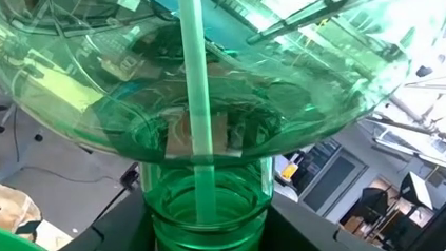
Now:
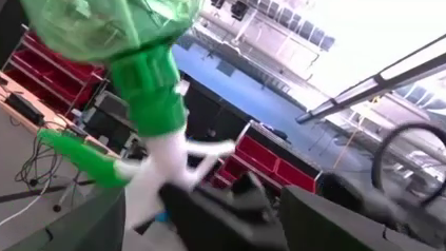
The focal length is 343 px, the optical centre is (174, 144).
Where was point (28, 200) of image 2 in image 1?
out of view
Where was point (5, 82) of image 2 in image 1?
out of view
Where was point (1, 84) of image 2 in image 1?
out of view
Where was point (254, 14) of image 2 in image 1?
out of view
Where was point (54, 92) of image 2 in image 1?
out of view
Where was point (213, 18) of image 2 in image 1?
out of view
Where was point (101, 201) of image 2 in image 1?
on the gripper
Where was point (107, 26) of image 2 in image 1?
out of view
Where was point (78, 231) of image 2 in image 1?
on the gripper
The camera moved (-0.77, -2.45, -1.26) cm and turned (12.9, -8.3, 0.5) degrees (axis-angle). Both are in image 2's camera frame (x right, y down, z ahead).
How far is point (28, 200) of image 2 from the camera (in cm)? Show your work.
Match in image 1: out of view, so can't triangulate
Depth ≈ 285.4 cm
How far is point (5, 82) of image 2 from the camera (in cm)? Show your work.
Match in image 1: out of view, so can't triangulate
Depth ≈ 236.5 cm
